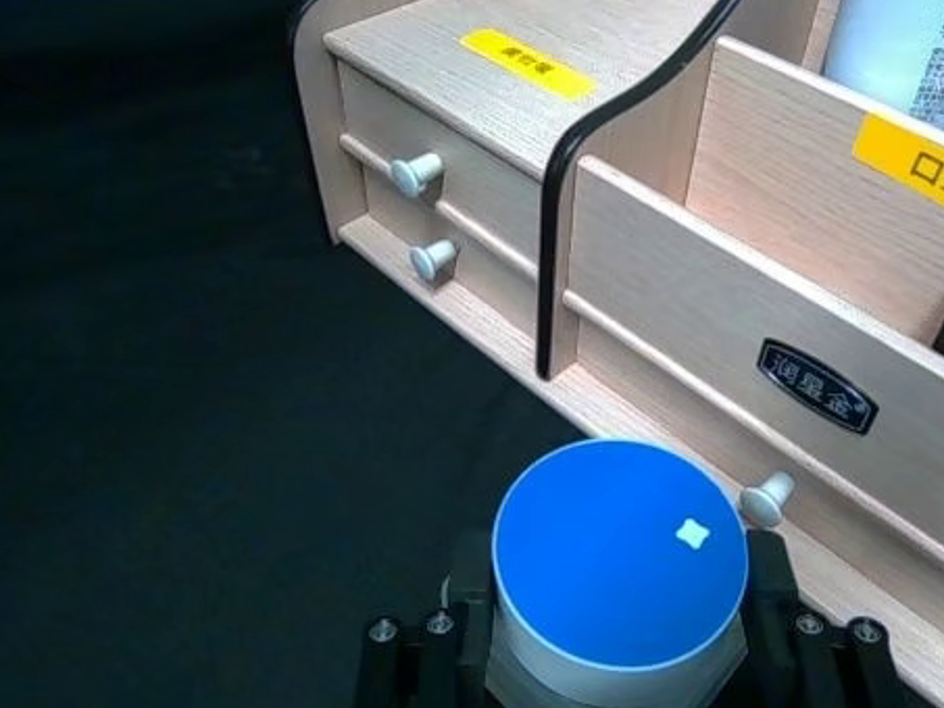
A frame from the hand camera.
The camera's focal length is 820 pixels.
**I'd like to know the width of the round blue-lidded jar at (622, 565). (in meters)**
0.046 meters.

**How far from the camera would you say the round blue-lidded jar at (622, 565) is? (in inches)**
5.9 inches.

